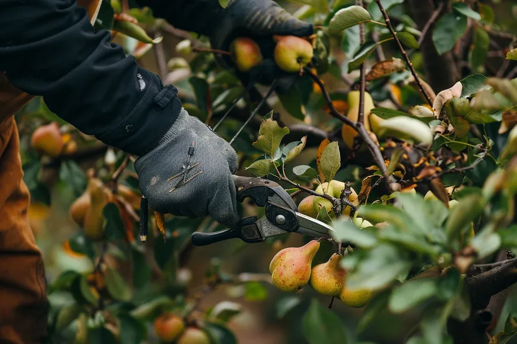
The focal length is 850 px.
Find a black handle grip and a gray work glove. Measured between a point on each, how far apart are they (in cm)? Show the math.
Black handle grip: pixel (225, 234), depth ≈ 112.9 cm
Gray work glove: pixel (198, 177), depth ≈ 112.5 cm
Difference in the image plane ≈ 8.5 cm
Depth difference = 112.9 - 112.5 = 0.4 cm
Distance = √(difference in the image plane² + depth difference²) = √(8.5² + 0.4²) = 8.5 cm
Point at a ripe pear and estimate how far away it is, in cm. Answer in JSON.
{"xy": [95, 210], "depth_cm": 152.3}
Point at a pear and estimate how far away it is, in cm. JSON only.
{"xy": [355, 116], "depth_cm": 131.0}
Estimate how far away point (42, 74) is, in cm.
109.9
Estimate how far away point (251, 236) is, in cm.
111.1
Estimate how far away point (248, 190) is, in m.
1.102
